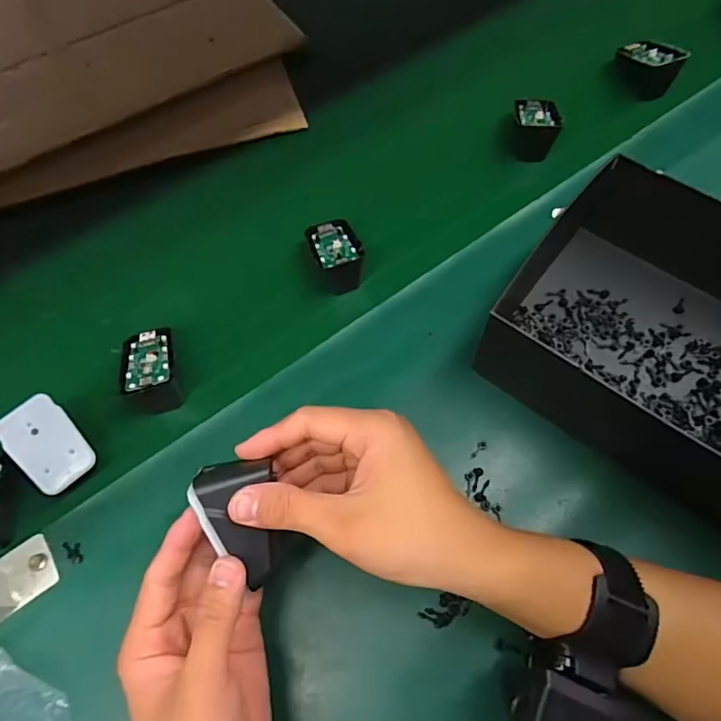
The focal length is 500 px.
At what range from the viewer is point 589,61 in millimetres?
585

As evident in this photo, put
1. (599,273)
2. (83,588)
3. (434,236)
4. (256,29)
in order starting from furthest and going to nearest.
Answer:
(256,29)
(434,236)
(599,273)
(83,588)

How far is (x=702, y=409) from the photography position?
37.8 centimetres

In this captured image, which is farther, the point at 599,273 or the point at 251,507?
the point at 599,273

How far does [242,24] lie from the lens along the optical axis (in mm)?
589

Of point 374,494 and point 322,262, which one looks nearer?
point 374,494

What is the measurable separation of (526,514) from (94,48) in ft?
2.22

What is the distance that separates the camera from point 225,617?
248 mm

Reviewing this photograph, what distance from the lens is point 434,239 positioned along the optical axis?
482 millimetres

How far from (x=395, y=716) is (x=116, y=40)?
72.6cm

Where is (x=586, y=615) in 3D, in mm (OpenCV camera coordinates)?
(111, 125, 247)

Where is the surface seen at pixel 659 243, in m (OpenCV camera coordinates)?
(0.298, -0.116, 0.499)

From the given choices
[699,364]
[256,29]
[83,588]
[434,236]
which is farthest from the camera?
[256,29]

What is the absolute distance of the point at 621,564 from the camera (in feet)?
0.89

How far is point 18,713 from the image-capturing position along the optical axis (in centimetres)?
32.0

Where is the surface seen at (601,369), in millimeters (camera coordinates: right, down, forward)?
(191, 7, 397)

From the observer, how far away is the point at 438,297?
1.380 ft

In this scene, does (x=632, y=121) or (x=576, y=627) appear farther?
(x=632, y=121)

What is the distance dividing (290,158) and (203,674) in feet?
1.58

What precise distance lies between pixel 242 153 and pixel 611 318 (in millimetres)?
411

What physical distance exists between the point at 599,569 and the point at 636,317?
238 millimetres

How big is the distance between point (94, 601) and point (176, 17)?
0.62 meters

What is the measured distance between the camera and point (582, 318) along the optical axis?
41.5cm
